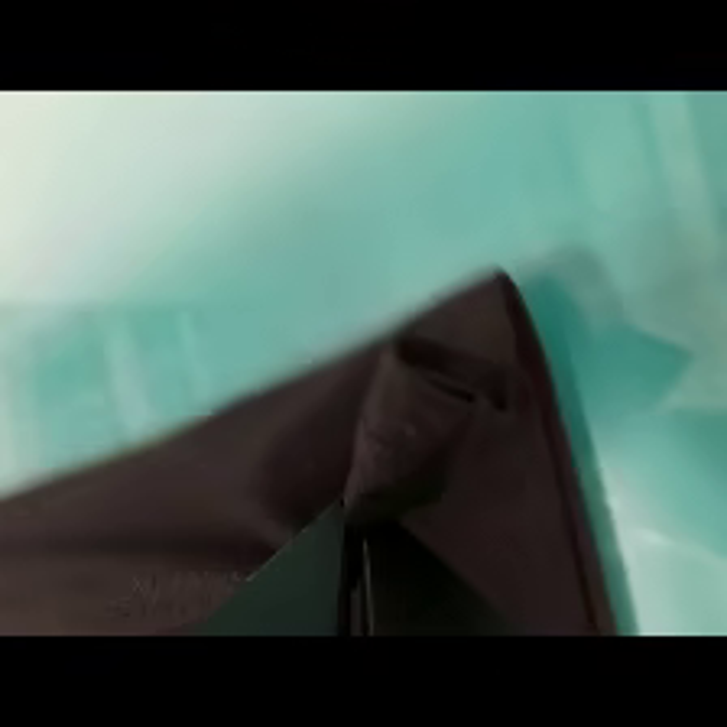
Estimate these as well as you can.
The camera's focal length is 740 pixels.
Taking 270 millimetres as the threshold, is pixel (316, 605) beyond it from the camera? Answer yes or no. Answer: no
delta depth pixel (124, 540) vs pixel (673, 413)? (Unit: mm) Answer: The difference in camera distance, pixel (124, 540) minus pixel (673, 413), is 105 millimetres.
Determine whether pixel (193, 365) is located at a distance greater than 700 millimetres from the camera. Answer yes or no. Answer: no
Depth of pixel (640, 443) from the viewer? (Unit: mm) Answer: The estimated depth of pixel (640, 443) from the camera is 222 millimetres.
Depth difference? pixel (82, 232) vs. pixel (660, 430). (Unit: mm) Answer: The distance from the camera to pixel (82, 232) exceeds that to pixel (660, 430) by 125 millimetres.
Measure the straight-line distance from pixel (316, 605) to pixel (673, 413). (Unit: mm) Answer: The Euclidean distance from pixel (316, 605) to pixel (673, 413) measures 149 millimetres.
How far is pixel (82, 232) to pixel (124, 540)? (Unit: mm) Answer: The Euclidean distance from pixel (82, 232) to pixel (124, 540) measures 142 millimetres.
